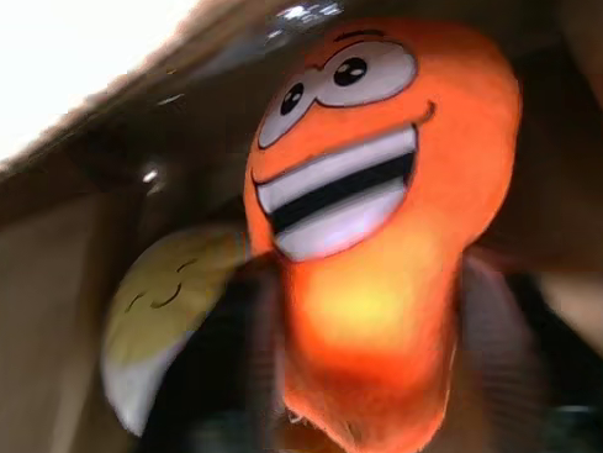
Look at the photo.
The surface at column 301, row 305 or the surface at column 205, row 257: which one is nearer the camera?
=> the surface at column 301, row 305
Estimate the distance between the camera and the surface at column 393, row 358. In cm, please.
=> 8.4cm
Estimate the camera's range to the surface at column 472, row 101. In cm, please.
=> 9.0cm
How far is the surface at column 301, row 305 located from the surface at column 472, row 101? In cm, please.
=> 5.0cm
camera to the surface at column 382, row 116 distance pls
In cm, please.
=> 9.0cm
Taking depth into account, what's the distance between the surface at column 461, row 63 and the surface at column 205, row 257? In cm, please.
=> 9.0cm
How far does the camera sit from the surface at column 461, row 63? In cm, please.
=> 9.3cm
